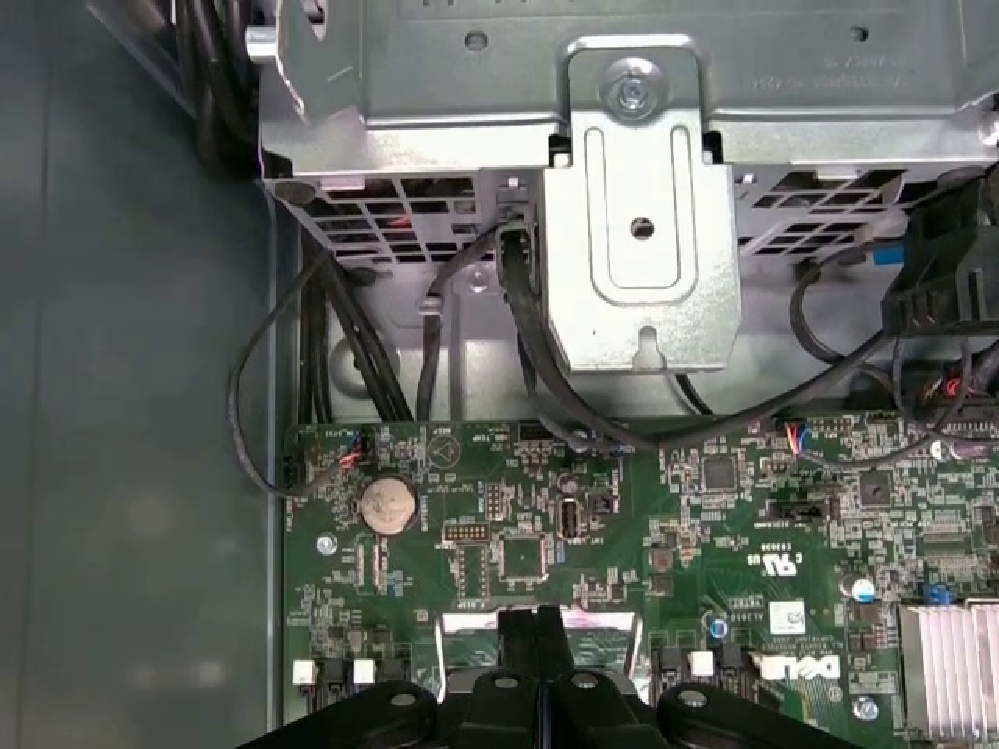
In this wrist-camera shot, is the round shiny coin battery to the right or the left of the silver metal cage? left
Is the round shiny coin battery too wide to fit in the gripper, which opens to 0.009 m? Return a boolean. True
